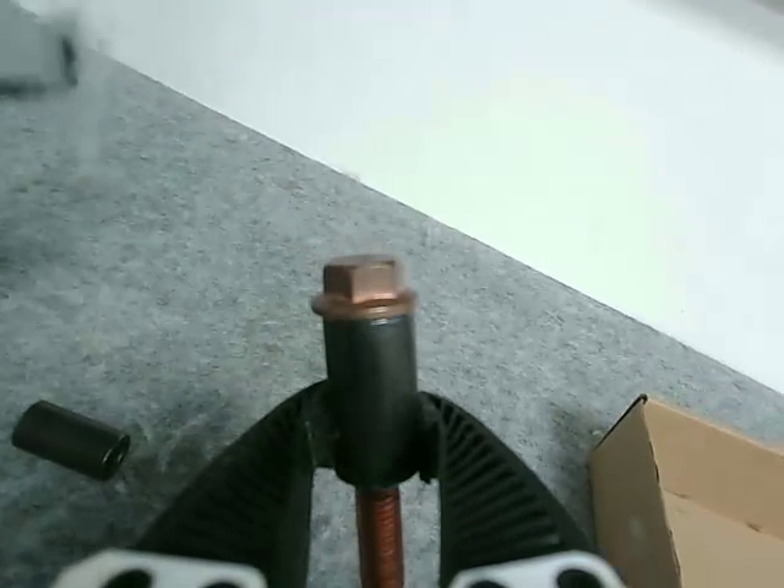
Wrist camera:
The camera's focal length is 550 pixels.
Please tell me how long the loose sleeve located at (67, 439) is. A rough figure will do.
4 cm
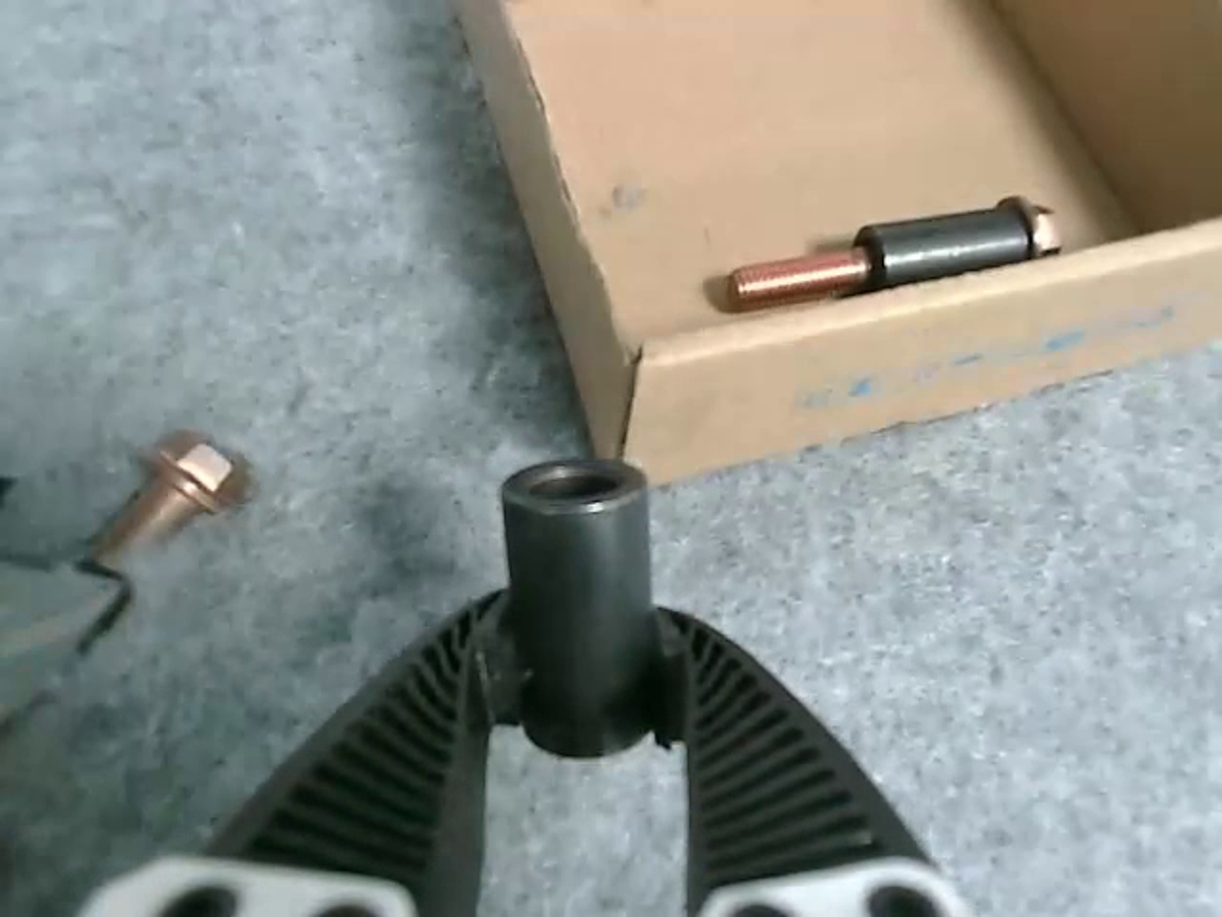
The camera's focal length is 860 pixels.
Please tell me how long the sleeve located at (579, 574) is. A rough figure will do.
4 cm
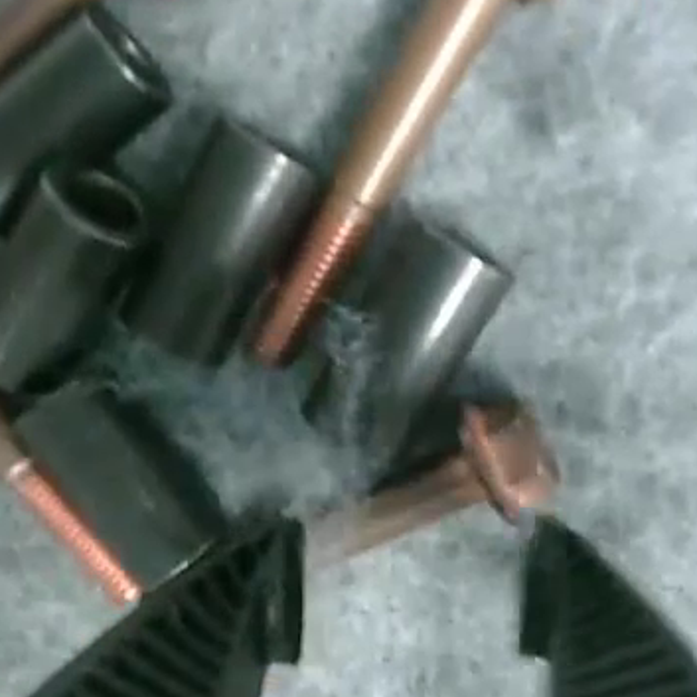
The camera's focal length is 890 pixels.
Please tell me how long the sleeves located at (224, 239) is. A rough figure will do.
3 cm
